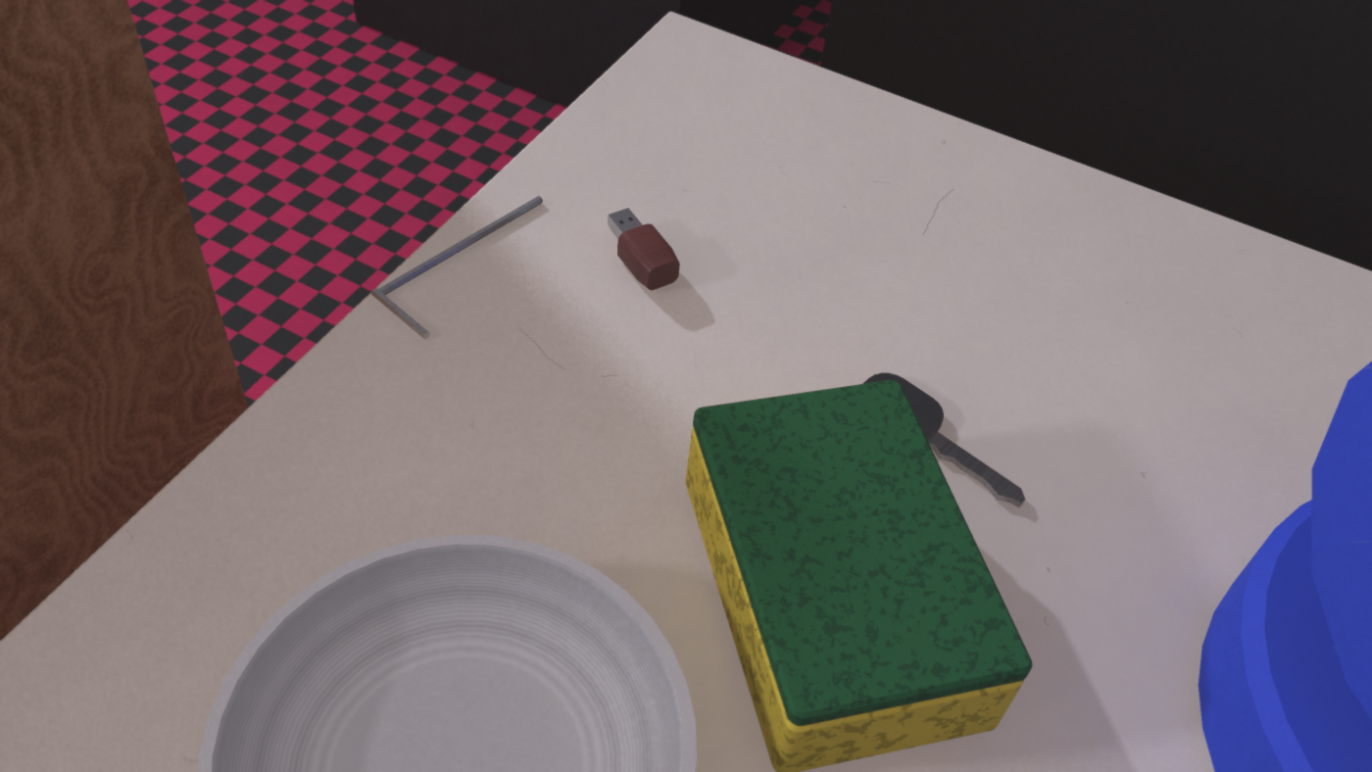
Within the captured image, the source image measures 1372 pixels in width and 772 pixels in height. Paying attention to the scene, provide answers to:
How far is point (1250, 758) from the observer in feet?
0.957

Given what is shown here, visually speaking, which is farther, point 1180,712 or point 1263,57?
point 1263,57

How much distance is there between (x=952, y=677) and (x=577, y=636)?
9.3 cm

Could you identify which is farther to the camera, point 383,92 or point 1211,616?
point 383,92

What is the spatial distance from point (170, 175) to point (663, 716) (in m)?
0.655

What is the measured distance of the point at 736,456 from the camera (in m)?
0.324

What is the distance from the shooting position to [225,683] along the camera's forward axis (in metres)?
0.284

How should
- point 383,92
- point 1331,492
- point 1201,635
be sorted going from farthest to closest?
point 383,92 > point 1201,635 > point 1331,492

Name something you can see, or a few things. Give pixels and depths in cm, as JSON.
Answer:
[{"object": "hex key", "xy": [440, 259], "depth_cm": 40.9}, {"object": "sponge", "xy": [849, 576], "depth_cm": 30.2}]

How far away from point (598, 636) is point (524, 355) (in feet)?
0.359

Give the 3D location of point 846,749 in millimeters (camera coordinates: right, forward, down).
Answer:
(39, 298, 88)

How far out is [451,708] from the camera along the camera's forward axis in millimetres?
303

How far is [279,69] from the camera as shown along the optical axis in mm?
1582

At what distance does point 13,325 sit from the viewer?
74.5 cm

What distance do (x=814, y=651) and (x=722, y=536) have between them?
0.044m

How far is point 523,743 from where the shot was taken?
0.979ft

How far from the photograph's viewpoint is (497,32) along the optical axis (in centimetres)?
154.4

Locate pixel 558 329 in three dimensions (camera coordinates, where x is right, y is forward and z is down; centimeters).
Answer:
(-4.1, 39.5, -1.8)
